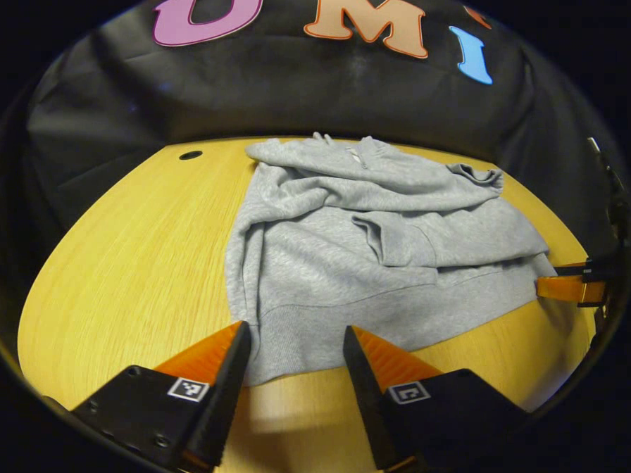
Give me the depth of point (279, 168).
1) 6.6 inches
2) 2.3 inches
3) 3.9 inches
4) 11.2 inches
4
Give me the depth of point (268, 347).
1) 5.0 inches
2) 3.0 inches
1
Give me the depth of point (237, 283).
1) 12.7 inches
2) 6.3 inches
2
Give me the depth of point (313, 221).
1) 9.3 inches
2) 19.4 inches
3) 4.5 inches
1
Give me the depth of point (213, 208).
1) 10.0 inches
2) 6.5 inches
1
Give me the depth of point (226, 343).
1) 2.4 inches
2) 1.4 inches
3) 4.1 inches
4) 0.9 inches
3
